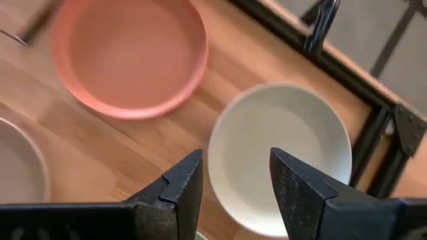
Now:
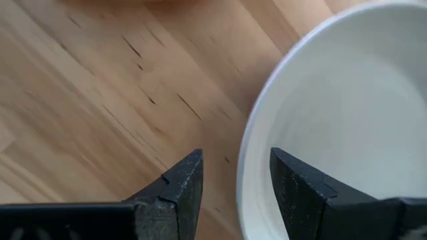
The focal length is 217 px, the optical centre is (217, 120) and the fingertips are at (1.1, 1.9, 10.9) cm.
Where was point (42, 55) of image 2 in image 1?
[123, 143]
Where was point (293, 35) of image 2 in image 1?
[222, 104]
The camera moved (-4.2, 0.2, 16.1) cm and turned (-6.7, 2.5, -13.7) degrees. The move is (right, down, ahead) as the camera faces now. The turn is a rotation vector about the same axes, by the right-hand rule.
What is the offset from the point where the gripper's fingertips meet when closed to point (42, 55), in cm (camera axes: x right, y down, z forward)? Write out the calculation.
Match in image 1: (123, 143)
Lens distortion: small
With the camera's turn undone = (123, 143) rotated by (6.7, -2.5, 13.7) degrees = (112, 93)
Shift in x = 112 - 42 = 70 px
Pixels from centre = 112 - 217 = -105 px
Depth = (focal length · move right - pixels from centre · move ahead) / shift = (217 · (-4.2) - (-105) · 16.1) / 70 = (-911.4 - (-1690.5)) / 70 = 779.1 / 70 = 11.1 cm
Right of the camera ≈ -9.1 cm
Down from the camera ≈ -3.4 cm
From the fingertips = (right, down, depth) - fingertips = (-9.1, -3.4, 11.1) - (1.1, 1.9, 10.9) = (-10.2, -5.3, 0.2) cm
Would the fingertips close on that exact spot? no
